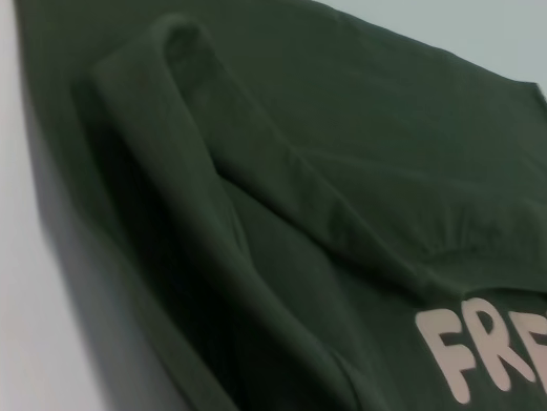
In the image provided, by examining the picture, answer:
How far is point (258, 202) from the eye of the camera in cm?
31.3

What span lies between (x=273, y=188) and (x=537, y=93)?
425 millimetres

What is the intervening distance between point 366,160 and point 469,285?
9.4 centimetres

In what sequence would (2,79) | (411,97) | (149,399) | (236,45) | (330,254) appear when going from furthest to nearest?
(411,97) → (236,45) → (330,254) → (2,79) → (149,399)

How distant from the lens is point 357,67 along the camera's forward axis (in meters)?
0.463

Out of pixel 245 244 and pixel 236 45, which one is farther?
pixel 236 45

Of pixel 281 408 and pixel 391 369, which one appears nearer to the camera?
pixel 281 408

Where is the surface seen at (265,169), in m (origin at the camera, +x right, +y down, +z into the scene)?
(-0.004, -0.018, 0.324)

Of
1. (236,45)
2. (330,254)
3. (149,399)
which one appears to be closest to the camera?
(149,399)

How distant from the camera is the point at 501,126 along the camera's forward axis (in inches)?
21.28

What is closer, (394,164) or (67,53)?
(67,53)

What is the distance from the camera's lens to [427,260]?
35.9 cm

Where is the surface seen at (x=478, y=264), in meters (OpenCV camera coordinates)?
(0.122, 0.035, 0.385)

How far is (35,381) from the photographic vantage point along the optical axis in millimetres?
201

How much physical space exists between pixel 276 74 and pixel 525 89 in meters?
0.343

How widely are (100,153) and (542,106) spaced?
493 mm

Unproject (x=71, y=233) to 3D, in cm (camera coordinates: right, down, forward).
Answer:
(-7.6, 1.1, 24.2)

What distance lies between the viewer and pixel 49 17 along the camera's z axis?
30.9 centimetres

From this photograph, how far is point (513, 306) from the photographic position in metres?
0.381

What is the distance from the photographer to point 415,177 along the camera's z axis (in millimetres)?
398

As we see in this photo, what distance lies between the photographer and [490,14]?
2.468ft

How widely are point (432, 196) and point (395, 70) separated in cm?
14.3

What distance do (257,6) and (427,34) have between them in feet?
0.729
